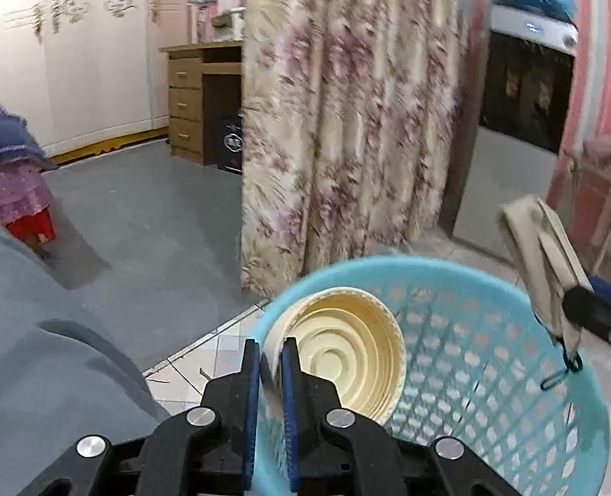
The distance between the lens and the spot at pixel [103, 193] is 1.64 m.
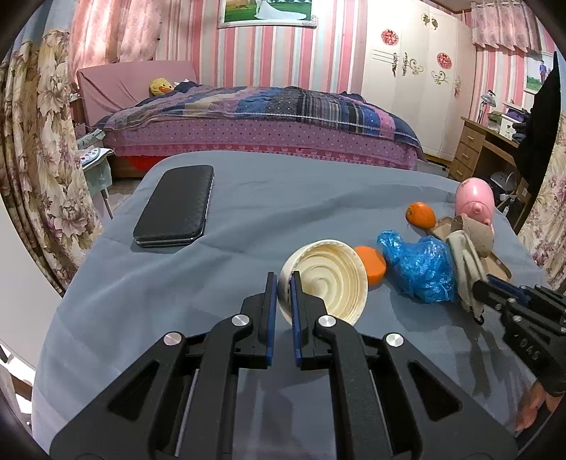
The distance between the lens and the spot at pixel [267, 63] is 2.36 m.
